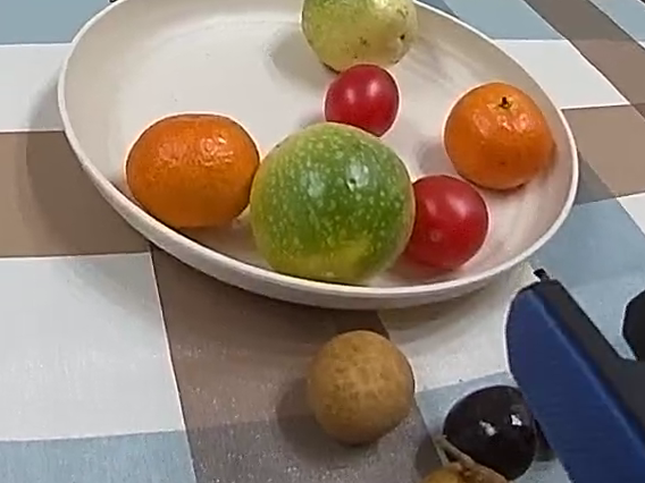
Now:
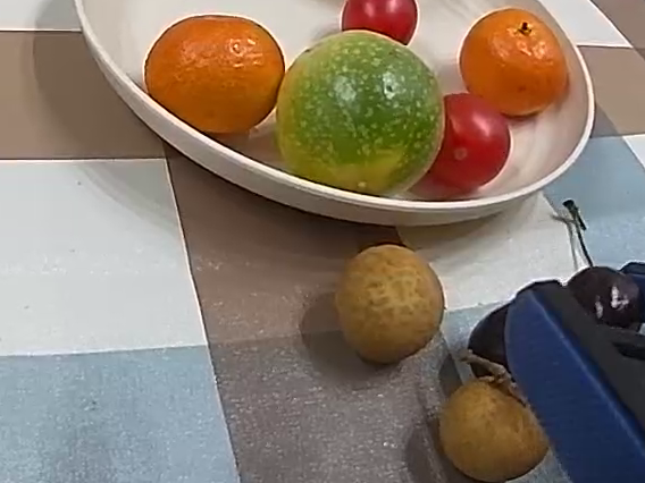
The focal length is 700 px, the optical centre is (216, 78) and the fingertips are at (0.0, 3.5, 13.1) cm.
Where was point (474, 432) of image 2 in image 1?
out of view
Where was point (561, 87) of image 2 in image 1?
[546, 157]
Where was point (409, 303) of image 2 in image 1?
[374, 387]
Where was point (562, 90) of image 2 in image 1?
[547, 159]
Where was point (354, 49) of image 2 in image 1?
[318, 143]
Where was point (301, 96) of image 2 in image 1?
[268, 192]
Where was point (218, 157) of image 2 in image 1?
[193, 253]
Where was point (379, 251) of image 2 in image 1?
[349, 337]
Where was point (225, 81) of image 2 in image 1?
[197, 180]
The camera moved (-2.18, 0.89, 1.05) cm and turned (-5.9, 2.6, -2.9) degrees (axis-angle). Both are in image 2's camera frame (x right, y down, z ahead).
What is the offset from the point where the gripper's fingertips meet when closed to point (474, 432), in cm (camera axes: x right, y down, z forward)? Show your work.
Same point in image 1: out of view, so can't triangulate
Depth ~ 16.8 cm
Right of the camera ~ 7.2 cm
Down from the camera ~ 9.9 cm
From the fingertips = (right, down, depth) - fingertips = (7.2, 9.9, 16.8) - (0.0, 3.5, 13.1) = (7.2, 6.4, 3.7) cm
Between the fingers? no
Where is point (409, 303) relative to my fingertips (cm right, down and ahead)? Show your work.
Same point in image 1: (374, 387)
Lens distortion: large, but it has little effect on this depth
Corrected for the turn = (374, 387) rotated by (5.9, -2.6, 2.9) degrees = (322, 309)
Parallax in x = 322 - 409 = -87 px
Pixels from centre = 322 - 216 = 106 px
Depth = (focal length * move right - pixels from centre * move ahead) / parallax = (700 * (-2.18) - 106 * 1.05) / (-87) = (-1526 - 111.3) / (-87) = -1637.3 / (-87) = 18.8 cm
Right of the camera ~ 5.6 cm
Down from the camera ~ 6.5 cm
From the fingertips = (right, down, depth) - fingertips = (5.6, 6.5, 18.8) - (0.0, 3.5, 13.1) = (5.6, 3.0, 5.7) cm
Between the fingers? no
